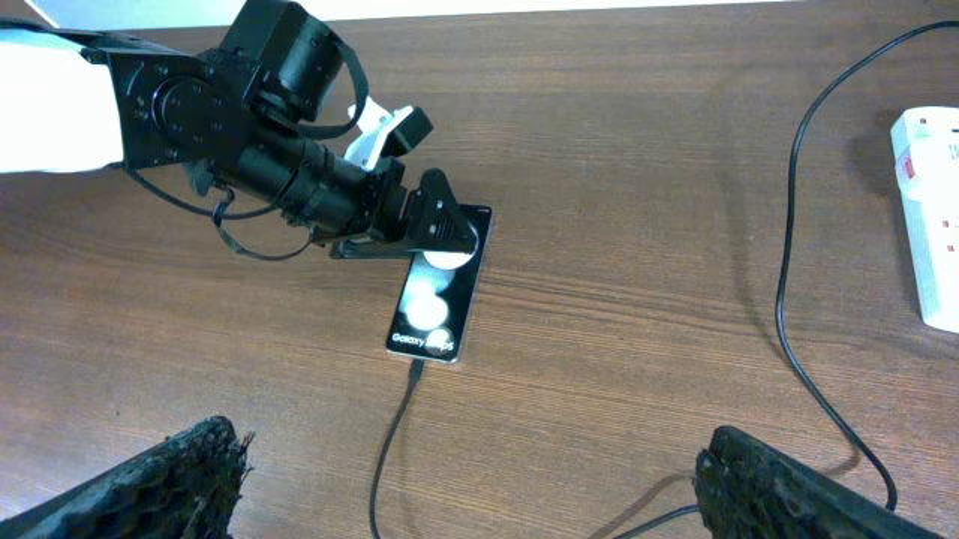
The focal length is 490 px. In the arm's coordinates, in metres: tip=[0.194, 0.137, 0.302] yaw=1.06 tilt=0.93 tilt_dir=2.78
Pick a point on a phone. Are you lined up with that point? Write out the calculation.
Phone: at (427, 328)
Going straight down, the gripper lands at: (557, 506)
Offset right in the image ≈ -0.108 m
Offset up in the image ≈ 0.150 m
Image right, in the arm's axes = (cos(yaw), sin(yaw)) = (cos(1.06), sin(1.06)) = (0.489, 0.872)
Image up, in the arm's axes = (-sin(yaw), cos(yaw)) = (-0.872, 0.489)
Move = offset right × image right + offset up × image up = -0.108 × (0.489, 0.872) + 0.150 × (-0.872, 0.489) = (-0.184, -0.021) m
New position = tip + move = (0.194, 0.137) + (-0.184, -0.021) = (0.010, 0.116) m
Distance to move = √((-0.184)² + (-0.021)²) = 0.185 m
Lined up (within 0.02 m)? 0.185 ≥ 0.02, so no
